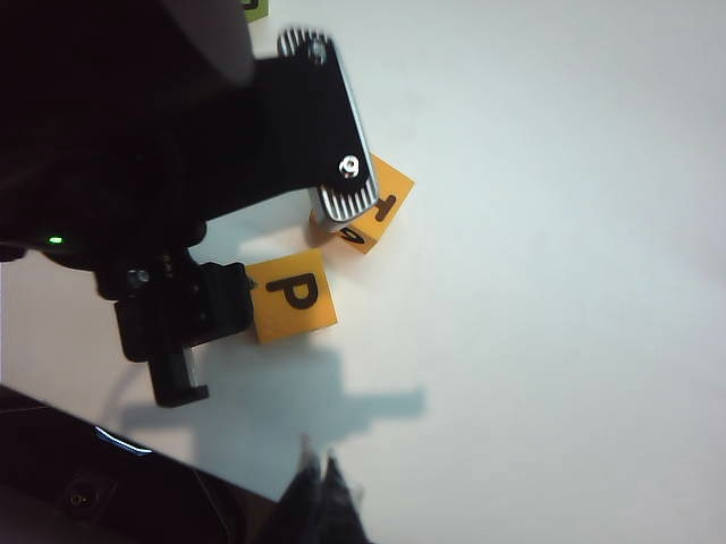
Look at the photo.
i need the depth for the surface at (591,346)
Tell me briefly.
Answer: The estimated depth of the surface at (591,346) from the camera is 411 millimetres.
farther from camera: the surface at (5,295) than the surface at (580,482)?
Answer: Nope.
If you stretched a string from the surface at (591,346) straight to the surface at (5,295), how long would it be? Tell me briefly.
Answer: The distance of the surface at (591,346) from the surface at (5,295) is about 425 millimetres.
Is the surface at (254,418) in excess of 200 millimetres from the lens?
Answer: Yep.
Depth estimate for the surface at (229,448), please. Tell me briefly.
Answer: From the lens, the surface at (229,448) is about 353 millimetres away.
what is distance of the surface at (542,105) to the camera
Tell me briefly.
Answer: The distance from the camera to the surface at (542,105) is 433 millimetres.
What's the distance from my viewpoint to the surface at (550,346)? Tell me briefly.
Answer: The surface at (550,346) is at a depth of 405 millimetres.
